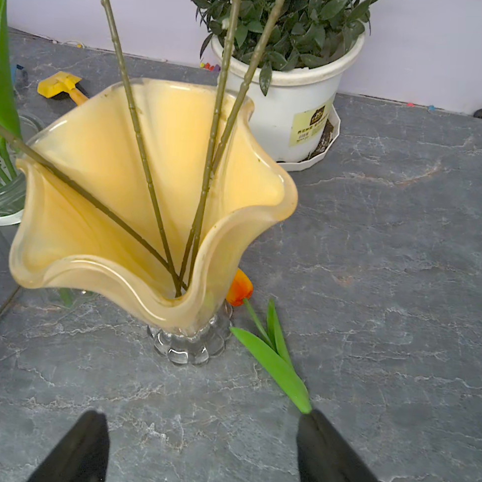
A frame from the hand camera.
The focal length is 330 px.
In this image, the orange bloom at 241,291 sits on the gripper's right.
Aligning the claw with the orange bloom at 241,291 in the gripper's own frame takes 2 inches right and 4 inches down.
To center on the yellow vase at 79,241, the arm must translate left.
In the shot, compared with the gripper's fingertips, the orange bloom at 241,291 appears higher.
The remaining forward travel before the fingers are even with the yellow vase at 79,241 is 4 inches.
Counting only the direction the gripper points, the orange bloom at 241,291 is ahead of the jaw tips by 9 inches.
